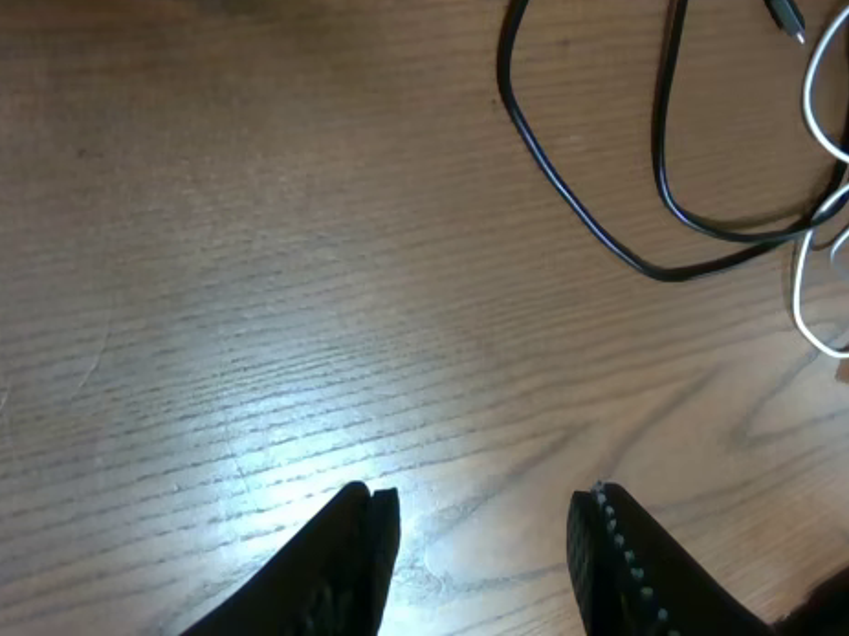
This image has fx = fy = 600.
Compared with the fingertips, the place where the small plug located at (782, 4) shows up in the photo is higher.
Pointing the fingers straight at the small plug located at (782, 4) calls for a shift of 132 mm to the right and 78 mm up.
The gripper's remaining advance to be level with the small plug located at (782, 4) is 226 mm.
